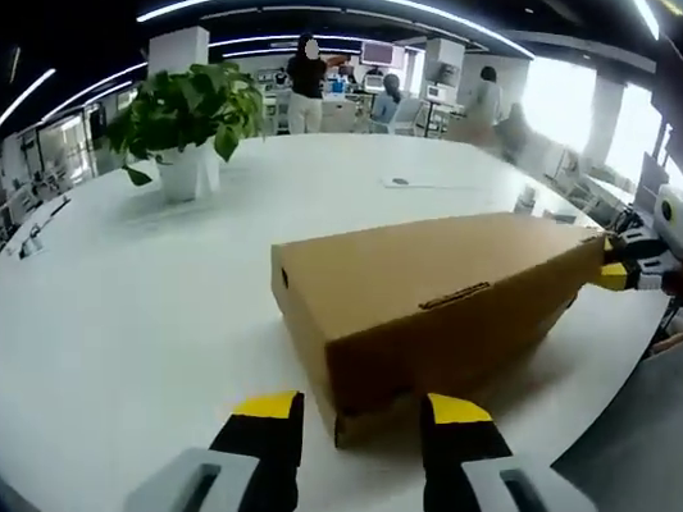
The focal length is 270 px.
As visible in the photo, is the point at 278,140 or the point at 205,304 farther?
the point at 278,140

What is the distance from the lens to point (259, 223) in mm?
436

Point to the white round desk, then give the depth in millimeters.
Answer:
[133, 323], 253 millimeters

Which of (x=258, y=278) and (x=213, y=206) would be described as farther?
(x=213, y=206)

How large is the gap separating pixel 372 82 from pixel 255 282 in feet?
10.992

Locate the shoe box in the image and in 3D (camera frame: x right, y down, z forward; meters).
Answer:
(440, 302), at (0.045, 0.021, 0.115)

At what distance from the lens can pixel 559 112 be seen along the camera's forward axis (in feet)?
9.506

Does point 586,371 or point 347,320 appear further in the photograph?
point 586,371

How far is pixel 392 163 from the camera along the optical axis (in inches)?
28.92

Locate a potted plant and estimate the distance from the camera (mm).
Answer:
(185,117), 370 mm

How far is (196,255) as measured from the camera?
0.361 m

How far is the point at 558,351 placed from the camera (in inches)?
9.29

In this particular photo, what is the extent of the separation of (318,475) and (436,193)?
571 mm

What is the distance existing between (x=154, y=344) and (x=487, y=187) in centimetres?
80.3

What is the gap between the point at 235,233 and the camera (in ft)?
1.341

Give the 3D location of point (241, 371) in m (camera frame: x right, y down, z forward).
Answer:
(-0.095, 0.106, 0.224)

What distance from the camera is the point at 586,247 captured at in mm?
171

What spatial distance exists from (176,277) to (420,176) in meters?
0.601

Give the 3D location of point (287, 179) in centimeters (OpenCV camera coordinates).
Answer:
(-12.5, -17.5, 59.6)

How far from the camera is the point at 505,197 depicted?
2.021 ft
